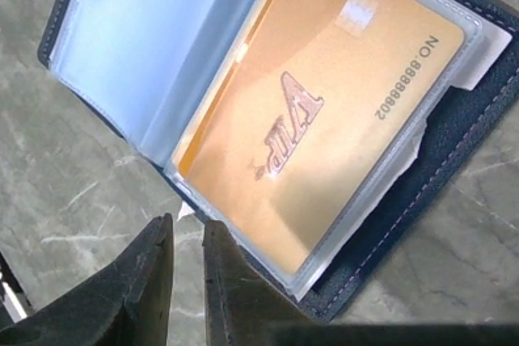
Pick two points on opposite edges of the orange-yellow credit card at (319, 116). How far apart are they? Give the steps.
Physical span ≈ 5.6 cm
Edge pixels: (226, 59), (381, 155)
Span in pixels = √((381 - 226)² + (155 - 59)²) = 182 px
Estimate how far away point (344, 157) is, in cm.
16.1
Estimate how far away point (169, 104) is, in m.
0.194
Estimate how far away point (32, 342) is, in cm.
7.0
